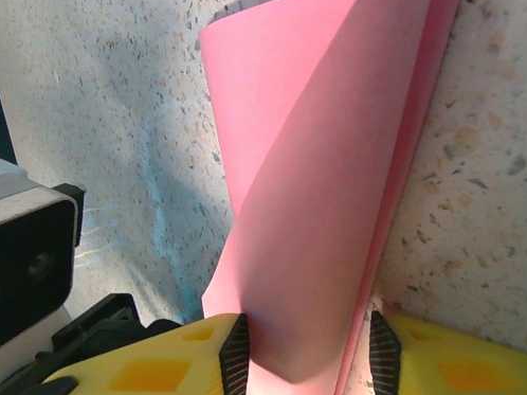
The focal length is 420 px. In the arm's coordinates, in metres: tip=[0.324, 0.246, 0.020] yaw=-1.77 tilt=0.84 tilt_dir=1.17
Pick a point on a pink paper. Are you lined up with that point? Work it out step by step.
Pink paper: at (322, 72)
Going straight down, the gripper lands at: (323, 325)
Error right in the image ≈ 0.001 m
Error up in the image ≈ 0.057 m
Image right, in the arm's axes = (cos(yaw), sin(yaw)) = (cos(-1.77), sin(-1.77)) = (-0.198, -0.980)
Image up, in the arm's axes = (-sin(yaw), cos(yaw)) = (0.980, -0.198)
Move = error right · image right + error up · image up = 0.001 · (-0.198, -0.980) + 0.057 · (0.980, -0.198) = (0.056, -0.012) m
Goal = tip + move = (0.324, 0.246) + (0.056, -0.012) = (0.380, 0.234) m
Distance to move = √(0.056² + (-0.012)²) = 0.057 m
Lined up (within 0.02 m)? 0.057 ≥ 0.02, so no
